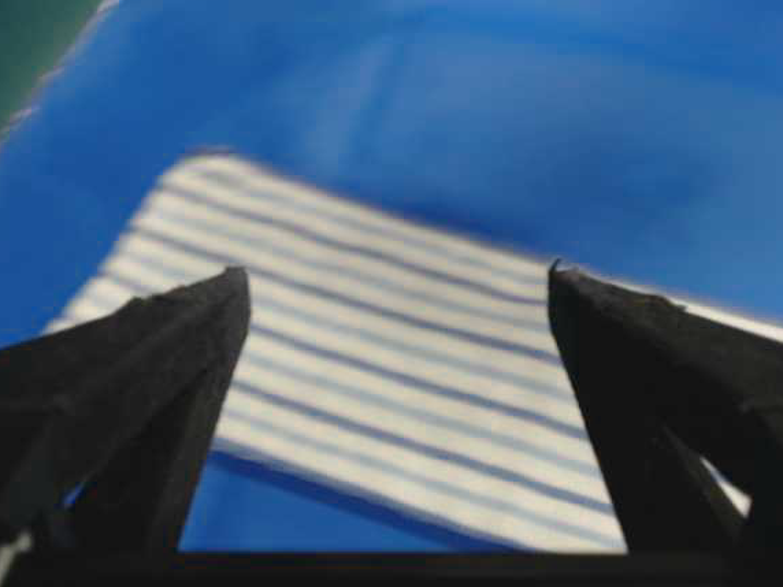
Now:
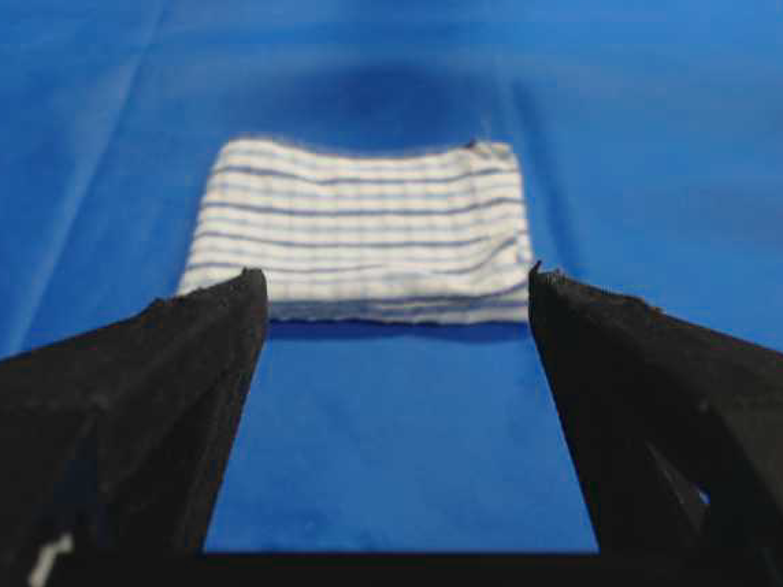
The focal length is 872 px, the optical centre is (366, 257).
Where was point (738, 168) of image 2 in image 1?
out of view
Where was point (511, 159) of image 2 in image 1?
out of view
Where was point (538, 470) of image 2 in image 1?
out of view
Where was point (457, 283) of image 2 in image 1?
out of view
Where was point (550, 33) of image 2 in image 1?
out of view
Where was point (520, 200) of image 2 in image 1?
out of view
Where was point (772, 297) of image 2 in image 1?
out of view
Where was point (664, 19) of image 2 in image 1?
out of view
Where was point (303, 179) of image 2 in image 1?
hidden
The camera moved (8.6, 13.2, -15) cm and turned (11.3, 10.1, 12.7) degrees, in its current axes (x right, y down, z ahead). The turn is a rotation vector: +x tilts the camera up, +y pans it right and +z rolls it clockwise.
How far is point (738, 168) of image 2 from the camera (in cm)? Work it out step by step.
In image 1: out of view, so can't triangulate
Estimated depth ≈ 54.2 cm
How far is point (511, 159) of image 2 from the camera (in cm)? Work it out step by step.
In image 1: out of view, so can't triangulate
Estimated depth ≈ 52.8 cm
